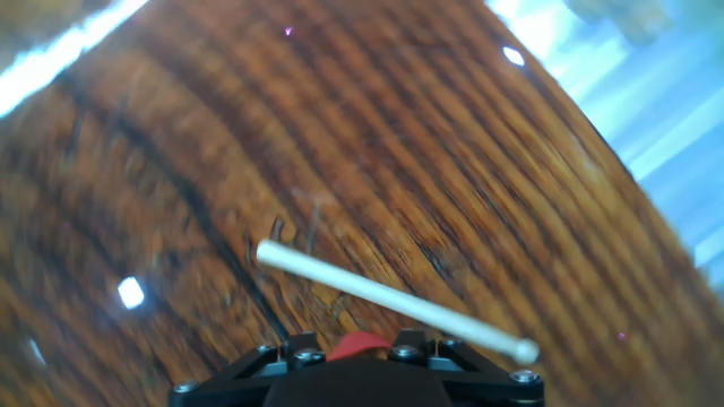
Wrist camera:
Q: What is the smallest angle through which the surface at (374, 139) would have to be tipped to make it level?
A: 0°.
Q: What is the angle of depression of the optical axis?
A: 85°.
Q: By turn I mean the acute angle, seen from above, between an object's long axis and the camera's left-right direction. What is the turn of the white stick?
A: 21°.
